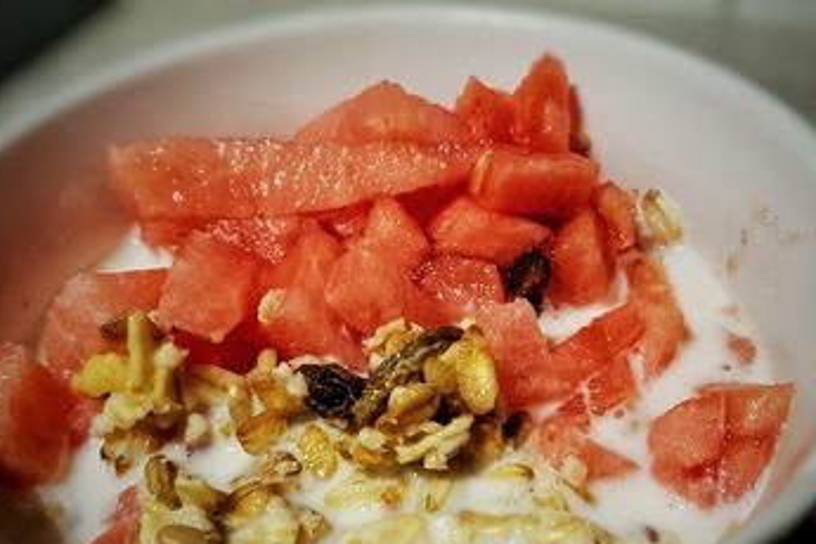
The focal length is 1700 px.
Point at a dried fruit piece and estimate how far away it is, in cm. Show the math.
Location: (400, 372)
Edges: (353, 417), (455, 327)
Size in pixels = sqrt((455 - 353)^2 + (417 - 327)^2) = 136 px
Physical size ≈ 1.8 cm
Distance = focal length * physical size / size in pixels = 1700 * 1.8 / 136 = 22.5 cm
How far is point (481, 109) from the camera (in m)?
0.256
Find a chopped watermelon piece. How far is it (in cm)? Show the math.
Location: (270, 176)
Edges: (114, 180), (469, 166)
Size in pixels = sqrt((469 - 114)^2 + (180 - 166)^2) = 355 px
Physical size ≈ 5.2 cm
Distance = focal length * physical size / size in pixels = 1700 * 5.2 / 355 = 24.9 cm
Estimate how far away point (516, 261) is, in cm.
24.7
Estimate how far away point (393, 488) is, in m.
0.223
